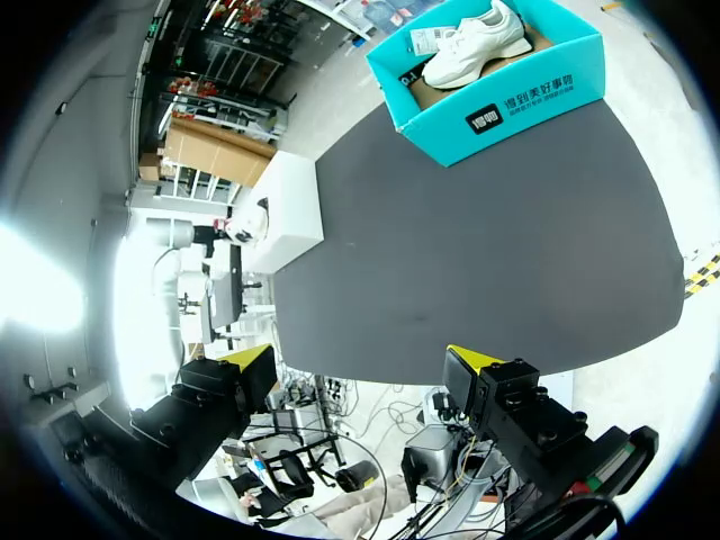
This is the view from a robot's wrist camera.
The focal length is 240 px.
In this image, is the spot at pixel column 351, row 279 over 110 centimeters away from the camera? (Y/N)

N

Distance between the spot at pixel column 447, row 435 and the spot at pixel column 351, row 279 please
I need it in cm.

approx 95 centimeters

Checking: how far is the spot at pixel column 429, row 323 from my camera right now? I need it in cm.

Around 44 centimeters.

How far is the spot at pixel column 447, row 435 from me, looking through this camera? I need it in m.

Somewhere near 0.89 meters.

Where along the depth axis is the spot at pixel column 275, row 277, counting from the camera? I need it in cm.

The spot at pixel column 275, row 277 sits about 94 centimeters away.

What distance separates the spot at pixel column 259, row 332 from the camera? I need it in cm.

Somewhere near 303 centimeters.

